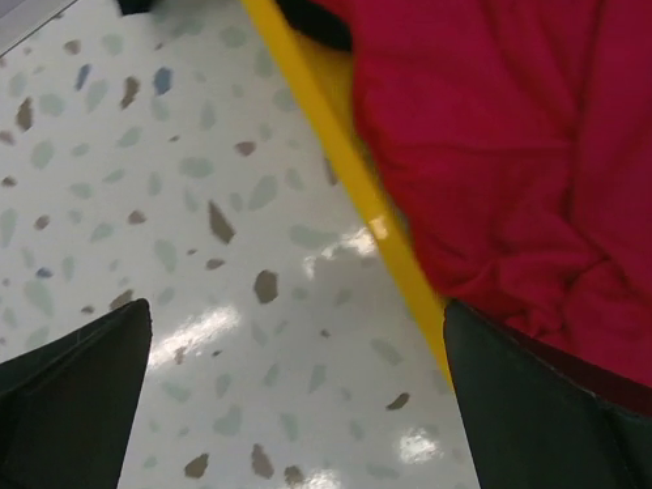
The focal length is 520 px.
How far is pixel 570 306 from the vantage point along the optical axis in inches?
8.04

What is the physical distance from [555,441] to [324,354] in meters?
0.20

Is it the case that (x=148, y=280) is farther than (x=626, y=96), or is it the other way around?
(x=148, y=280)

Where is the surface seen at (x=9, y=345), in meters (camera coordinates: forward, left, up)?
(0.317, 0.203, -0.065)

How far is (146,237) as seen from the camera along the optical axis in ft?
0.99

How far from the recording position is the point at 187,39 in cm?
29.5

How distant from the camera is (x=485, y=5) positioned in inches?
7.98

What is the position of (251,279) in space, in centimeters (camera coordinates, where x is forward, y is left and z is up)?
(29.1, 4.3, -2.0)

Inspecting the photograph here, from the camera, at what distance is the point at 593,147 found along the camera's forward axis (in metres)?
0.20

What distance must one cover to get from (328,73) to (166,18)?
0.12 meters

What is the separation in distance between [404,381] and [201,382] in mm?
116

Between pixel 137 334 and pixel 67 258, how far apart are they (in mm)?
211

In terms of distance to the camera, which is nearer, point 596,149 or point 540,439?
point 540,439

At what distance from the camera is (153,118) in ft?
0.98

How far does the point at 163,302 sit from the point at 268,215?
8.2 cm

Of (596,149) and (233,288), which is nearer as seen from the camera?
(596,149)

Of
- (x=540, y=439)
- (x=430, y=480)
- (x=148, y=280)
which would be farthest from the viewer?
(x=148, y=280)

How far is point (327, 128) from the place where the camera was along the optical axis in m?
0.22

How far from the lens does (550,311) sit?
20.2 cm

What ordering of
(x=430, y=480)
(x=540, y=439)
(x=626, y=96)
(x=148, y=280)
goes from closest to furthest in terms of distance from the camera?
1. (x=540, y=439)
2. (x=626, y=96)
3. (x=430, y=480)
4. (x=148, y=280)

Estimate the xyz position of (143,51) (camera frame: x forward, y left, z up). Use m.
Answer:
(0.299, 0.108, 0.114)

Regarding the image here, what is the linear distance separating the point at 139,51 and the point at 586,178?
24.9 cm

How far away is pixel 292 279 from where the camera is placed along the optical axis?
0.942ft
